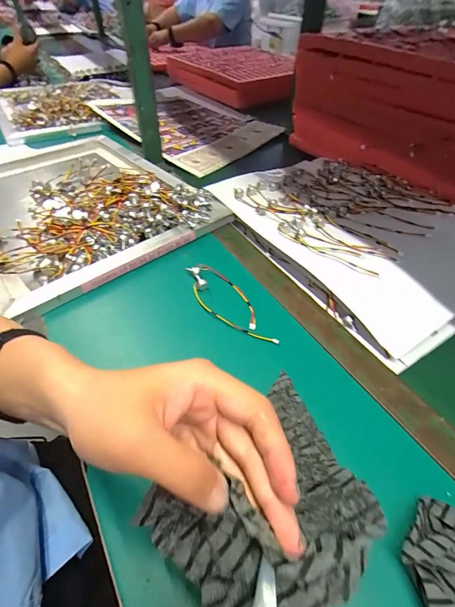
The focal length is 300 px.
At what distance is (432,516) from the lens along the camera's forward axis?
0.271 m

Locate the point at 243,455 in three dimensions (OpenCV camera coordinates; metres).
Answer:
(0.009, 0.084, 0.168)

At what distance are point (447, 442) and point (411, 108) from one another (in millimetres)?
611

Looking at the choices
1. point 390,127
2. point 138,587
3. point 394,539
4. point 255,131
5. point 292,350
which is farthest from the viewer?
point 255,131

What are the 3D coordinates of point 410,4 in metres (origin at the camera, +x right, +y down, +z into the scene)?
(1.031, -1.682, 1.713)

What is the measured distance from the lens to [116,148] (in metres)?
0.768

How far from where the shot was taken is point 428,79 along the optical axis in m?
0.557

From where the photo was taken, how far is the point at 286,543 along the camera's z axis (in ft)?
0.474

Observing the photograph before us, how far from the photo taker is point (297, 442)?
0.308m

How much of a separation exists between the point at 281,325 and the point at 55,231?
42.0 cm

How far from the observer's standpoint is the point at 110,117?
2.969 ft

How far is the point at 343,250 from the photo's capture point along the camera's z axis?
0.490 meters

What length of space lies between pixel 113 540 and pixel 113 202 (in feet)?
1.664

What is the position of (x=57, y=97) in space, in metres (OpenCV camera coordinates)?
(-0.521, -0.631, 0.933)

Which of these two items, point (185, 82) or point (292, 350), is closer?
point (292, 350)

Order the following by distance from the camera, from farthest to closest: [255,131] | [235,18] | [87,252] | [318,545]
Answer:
[235,18] → [255,131] → [87,252] → [318,545]

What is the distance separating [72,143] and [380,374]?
35.88 inches

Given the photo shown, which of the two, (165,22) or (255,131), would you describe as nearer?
(255,131)

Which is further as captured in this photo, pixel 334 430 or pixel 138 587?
pixel 334 430

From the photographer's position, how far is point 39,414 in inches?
8.18

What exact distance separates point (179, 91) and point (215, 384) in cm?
148.7

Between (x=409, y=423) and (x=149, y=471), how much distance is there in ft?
1.017

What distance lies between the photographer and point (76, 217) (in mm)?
548
